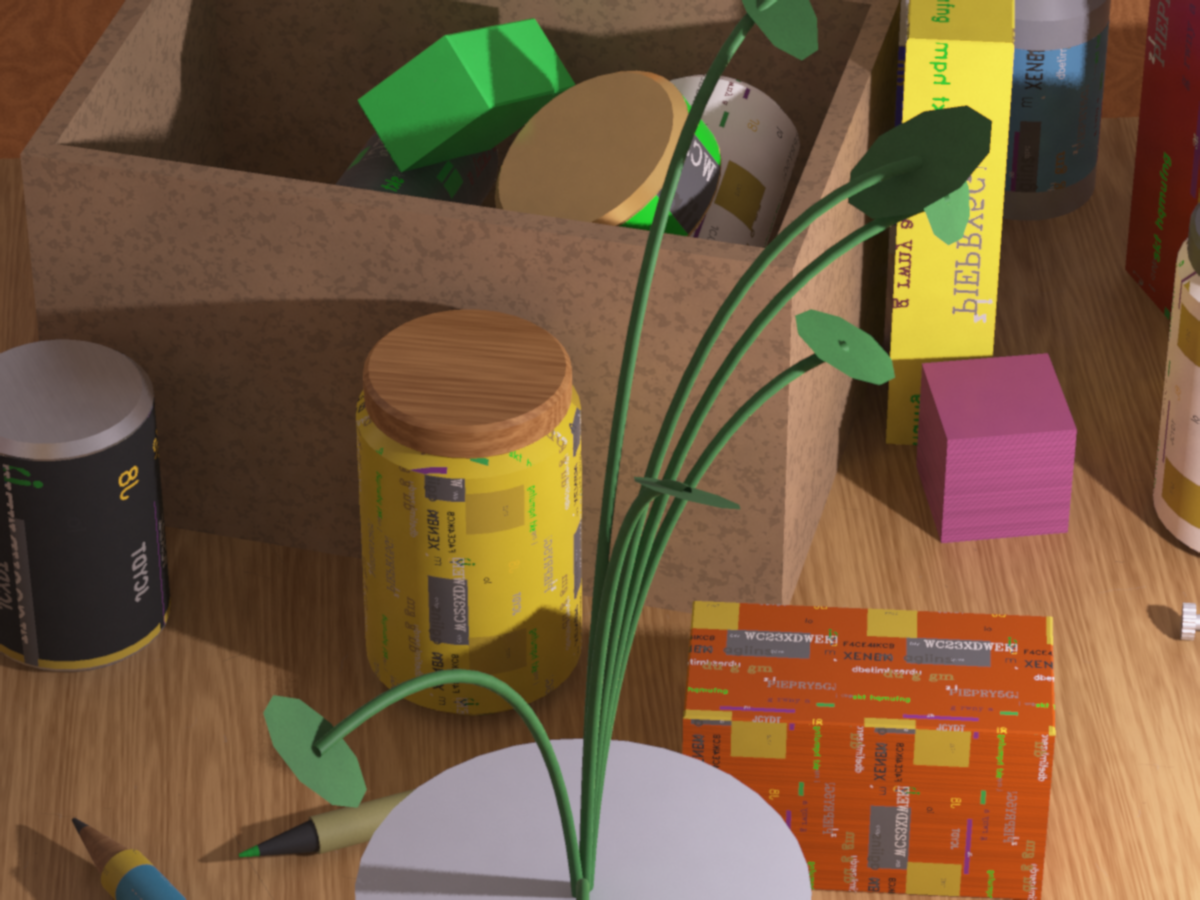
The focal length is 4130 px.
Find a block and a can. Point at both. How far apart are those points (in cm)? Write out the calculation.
Block: at (995, 448), depth ~ 162.6 cm
Can: at (79, 508), depth ~ 153.6 cm
Difference in the image plane ~ 35.0 cm
Depth difference = 162.6 - 153.6 = 9.0 cm
Distance = sqrt(difference in the image plane**2 + depth difference**2) = sqrt(35.0**2 + 9.0**2) = 36.1 cm
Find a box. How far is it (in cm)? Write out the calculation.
Pixel: (884, 739)
Edge pixels: (683, 741), (1052, 758)
Size in the image = sqrt((1052 - 683)**2 + (758 - 741)**2) = 369 px
True size ~ 12.9 cm
Distance from the camera = focal length * true size / size in the image = 4130 * 12.9 / 369 = 144.4 cm
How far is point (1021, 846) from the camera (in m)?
1.470
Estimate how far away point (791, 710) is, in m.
1.447
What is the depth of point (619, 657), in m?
1.250
